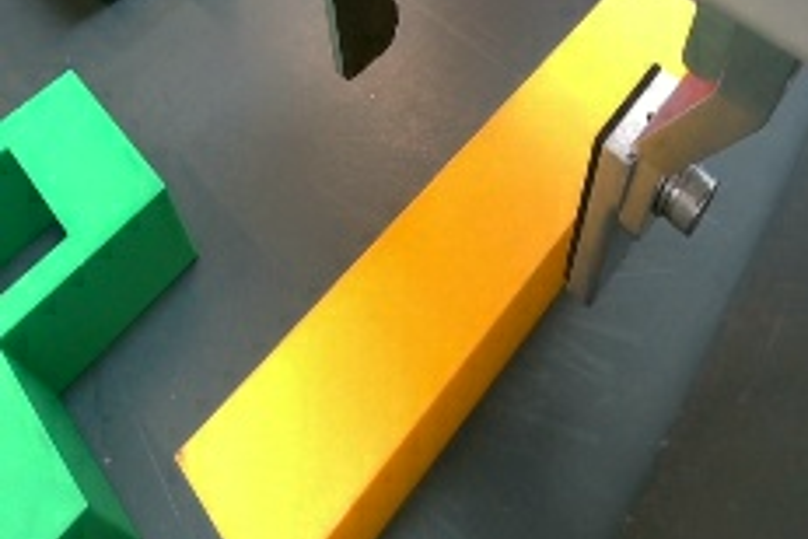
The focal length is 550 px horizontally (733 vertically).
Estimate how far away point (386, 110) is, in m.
0.225
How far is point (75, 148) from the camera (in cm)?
17.7
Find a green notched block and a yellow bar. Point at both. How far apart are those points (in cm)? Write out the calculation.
Green notched block: at (68, 533), depth ≈ 12.9 cm
Yellow bar: at (299, 470), depth ≈ 12.7 cm
Offset in the image plane ≈ 5.7 cm
Depth offset = 12.9 − 12.7 = 0.2 cm
Distance = √(offset in the image plane² + depth offset²) = √(5.7² + 0.2²) = 5.7 cm
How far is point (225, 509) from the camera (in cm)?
12.4
